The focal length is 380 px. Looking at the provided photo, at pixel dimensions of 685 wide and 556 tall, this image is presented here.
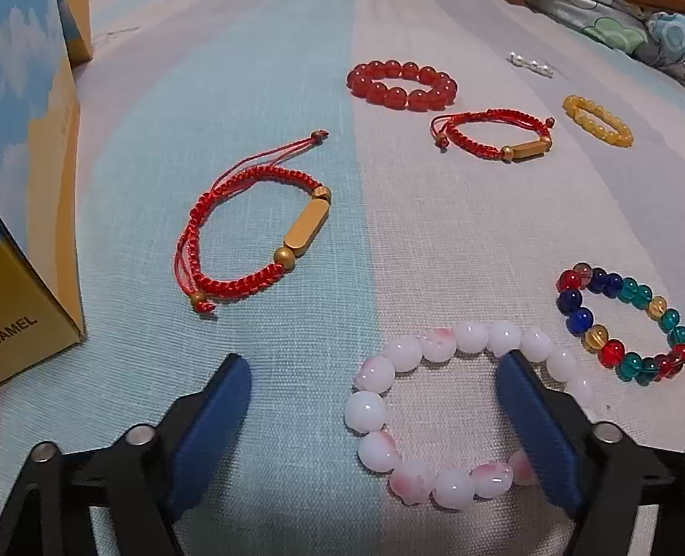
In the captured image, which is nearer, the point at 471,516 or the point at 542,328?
the point at 471,516

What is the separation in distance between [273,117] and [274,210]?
7.9 cm

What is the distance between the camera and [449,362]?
0.389ft

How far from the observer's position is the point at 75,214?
0.156 m

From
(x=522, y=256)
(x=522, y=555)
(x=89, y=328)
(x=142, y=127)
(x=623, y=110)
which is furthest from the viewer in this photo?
(x=623, y=110)

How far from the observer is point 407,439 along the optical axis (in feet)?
0.339

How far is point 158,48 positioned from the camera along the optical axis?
31.6cm

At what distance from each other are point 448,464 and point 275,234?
105mm

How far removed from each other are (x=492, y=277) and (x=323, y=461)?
3.62 inches

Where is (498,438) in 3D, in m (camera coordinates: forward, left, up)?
(0.103, -0.047, -0.050)

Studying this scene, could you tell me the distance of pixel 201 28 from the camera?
14.31 inches

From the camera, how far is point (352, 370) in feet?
0.382

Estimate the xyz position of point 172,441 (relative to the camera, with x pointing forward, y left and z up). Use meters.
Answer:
(0.073, 0.039, -0.037)

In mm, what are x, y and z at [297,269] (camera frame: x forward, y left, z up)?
(140, 17, 3)

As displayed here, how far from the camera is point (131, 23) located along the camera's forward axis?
0.456 m

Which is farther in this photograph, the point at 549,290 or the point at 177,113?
the point at 177,113

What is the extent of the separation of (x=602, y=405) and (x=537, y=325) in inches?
1.58

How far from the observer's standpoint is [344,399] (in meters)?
0.111

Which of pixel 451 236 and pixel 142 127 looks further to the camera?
pixel 142 127

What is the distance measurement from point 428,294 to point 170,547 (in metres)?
0.114

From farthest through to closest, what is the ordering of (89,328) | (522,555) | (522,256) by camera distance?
(522,256), (89,328), (522,555)

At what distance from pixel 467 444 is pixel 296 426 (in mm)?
52

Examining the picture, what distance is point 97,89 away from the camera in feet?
0.826
